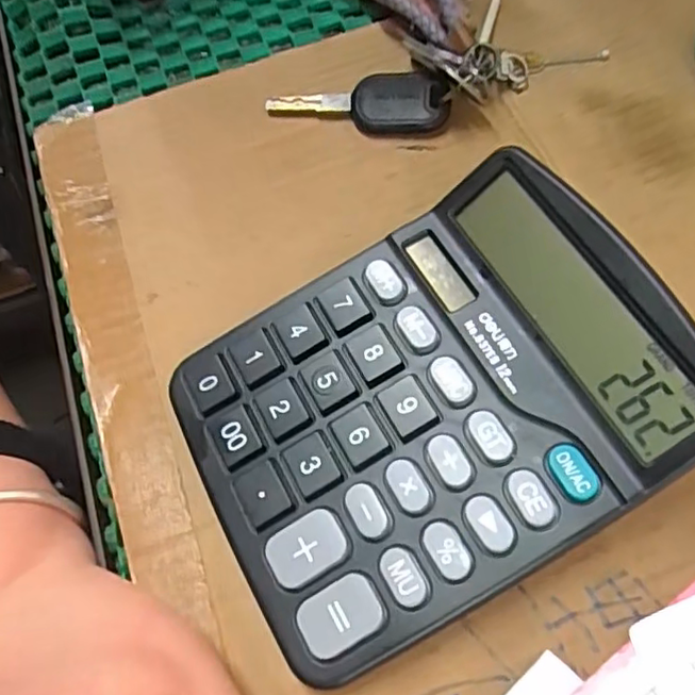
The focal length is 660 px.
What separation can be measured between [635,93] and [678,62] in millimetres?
26

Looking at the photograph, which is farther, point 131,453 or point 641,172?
point 641,172

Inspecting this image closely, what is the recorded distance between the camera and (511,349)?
201mm

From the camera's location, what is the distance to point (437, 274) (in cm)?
22.0

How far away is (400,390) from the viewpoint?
7.99 inches

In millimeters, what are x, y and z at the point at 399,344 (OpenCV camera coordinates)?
(17, -1, 210)

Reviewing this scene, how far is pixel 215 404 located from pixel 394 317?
6.5 cm

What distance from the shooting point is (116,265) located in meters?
0.268

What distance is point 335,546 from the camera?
18.7cm

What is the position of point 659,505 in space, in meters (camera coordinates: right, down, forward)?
(0.099, 0.050, 0.198)

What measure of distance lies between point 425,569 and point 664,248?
0.517 ft

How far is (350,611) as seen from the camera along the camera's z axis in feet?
0.585

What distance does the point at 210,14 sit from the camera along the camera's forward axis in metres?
0.346

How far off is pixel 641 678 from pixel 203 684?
0.113 metres

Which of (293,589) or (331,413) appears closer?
(293,589)

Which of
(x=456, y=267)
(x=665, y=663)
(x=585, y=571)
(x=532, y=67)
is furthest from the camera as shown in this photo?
(x=532, y=67)

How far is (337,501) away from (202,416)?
0.180ft

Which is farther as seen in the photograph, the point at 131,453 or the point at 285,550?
the point at 131,453

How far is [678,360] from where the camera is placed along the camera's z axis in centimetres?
17.7

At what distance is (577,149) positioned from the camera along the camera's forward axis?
10.64 inches

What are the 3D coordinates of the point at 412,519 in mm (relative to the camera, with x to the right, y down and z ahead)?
(19, 50, 186)

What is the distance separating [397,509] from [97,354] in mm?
129

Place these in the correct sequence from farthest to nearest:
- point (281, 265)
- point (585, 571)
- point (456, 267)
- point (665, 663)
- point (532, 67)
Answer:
1. point (532, 67)
2. point (281, 265)
3. point (456, 267)
4. point (585, 571)
5. point (665, 663)
